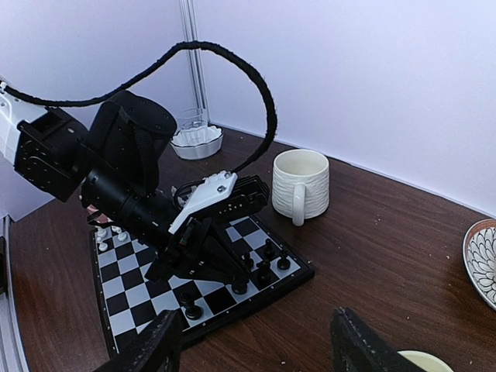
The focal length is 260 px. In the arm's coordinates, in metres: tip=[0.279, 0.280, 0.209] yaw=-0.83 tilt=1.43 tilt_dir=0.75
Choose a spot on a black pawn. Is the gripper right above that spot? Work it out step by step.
Black pawn: at (194, 311)
Where the gripper would land: below the image
Gap right in the image ≈ -0.088 m
Gap up in the image ≈ 0.108 m
Image right, in the arm's axes = (cos(yaw), sin(yaw)) = (cos(-0.83), sin(-0.83)) = (0.675, -0.738)
Image up, in the arm's axes = (-sin(yaw), cos(yaw)) = (0.738, 0.675)
Move = gap right × image right + gap up × image up = -0.088 × (0.675, -0.738) + 0.108 × (0.738, 0.675) = (0.020, 0.138) m
Target = tip + move = (0.279, 0.280) + (0.020, 0.138) = (0.299, 0.418) m
Distance to move = √(0.020² + 0.138²) = 0.139 m
Lined up (within 0.02 m)? 0.139 ≥ 0.02, so no
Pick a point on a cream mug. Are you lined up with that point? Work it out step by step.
Cream mug: at (298, 205)
Where the gripper would land: below the image
Gap right in the image ≈ 0.050 m
Gap up in the image ≈ 0.249 m
Image right, in the arm's axes = (cos(yaw), sin(yaw)) = (cos(-0.83), sin(-0.83)) = (0.675, -0.738)
Image up, in the arm's axes = (-sin(yaw), cos(yaw)) = (0.738, 0.675)
Move = gap right × image right + gap up × image up = 0.050 × (0.675, -0.738) + 0.249 × (0.738, 0.675) = (0.218, 0.131) m
Target = tip + move = (0.279, 0.280) + (0.218, 0.131) = (0.497, 0.411) m
Distance to move = √(0.218² + 0.131²) = 0.254 m
Lined up (within 0.02 m)? 0.254 ≥ 0.02, so no
